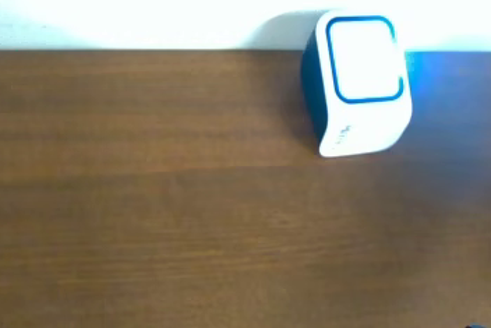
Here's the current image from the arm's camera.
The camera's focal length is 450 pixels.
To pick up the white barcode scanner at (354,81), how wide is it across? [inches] 4.1 inches.
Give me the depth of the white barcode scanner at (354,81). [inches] 17.4 inches.
